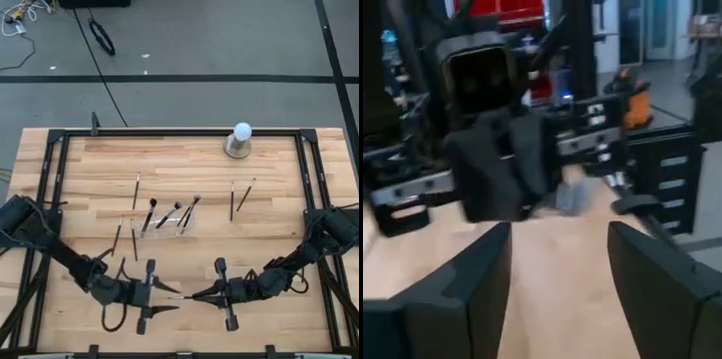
Query: how about the spot at (402, 243), is it farther than 300 millimetres from the camera
(Y/N)
Result: Y
Query: At what distance from the camera does the spot at (515, 28) appear, in mm? Answer in a sentence.
Result: Looking through the camera, the spot at (515, 28) is about 3728 millimetres away.
Query: Judge whether the spot at (416, 227) lies more than 410 millimetres away from the camera. (Y/N)
Result: N
Query: How far is the spot at (676, 62) from me, looking through this camera, in mm? Answer in a sentence.
Result: The camera depth at the spot at (676, 62) is 4600 millimetres.
Query: Please report the distance between the lens and the spot at (509, 333). In mm, please. Answer in a sentence.
Result: Relative to the camera, the spot at (509, 333) sits at a depth of 258 millimetres.
Query: What's the camera-distance offset of the spot at (562, 221) beyond the spot at (683, 338), in mm? Answer in a sentence.
Result: How much farther the spot at (562, 221) is than the spot at (683, 338) from the camera: 344 millimetres.
Query: Let me check the distance from the spot at (509, 333) to the spot at (683, 338). In mm, please. Reply in plain English.
Result: Straight-line distance, the spot at (509, 333) to the spot at (683, 338): 222 millimetres.
